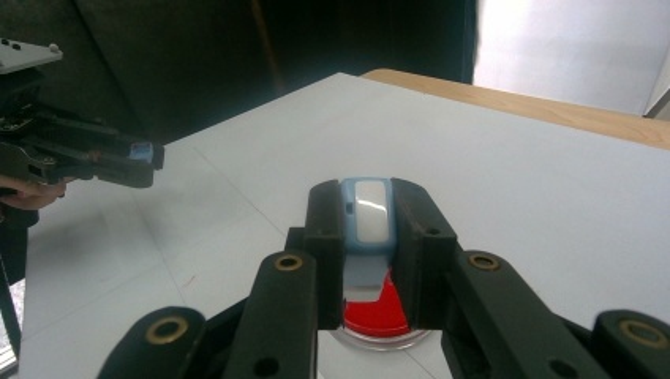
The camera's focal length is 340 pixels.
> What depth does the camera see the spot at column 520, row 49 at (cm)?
144.9 cm
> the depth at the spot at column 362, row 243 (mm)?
87 mm
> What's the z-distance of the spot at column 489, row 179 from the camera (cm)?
30.9 cm
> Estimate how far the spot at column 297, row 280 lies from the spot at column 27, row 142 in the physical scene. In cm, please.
29.1 cm
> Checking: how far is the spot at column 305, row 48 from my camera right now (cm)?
120.1 cm
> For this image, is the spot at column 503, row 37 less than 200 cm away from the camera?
yes
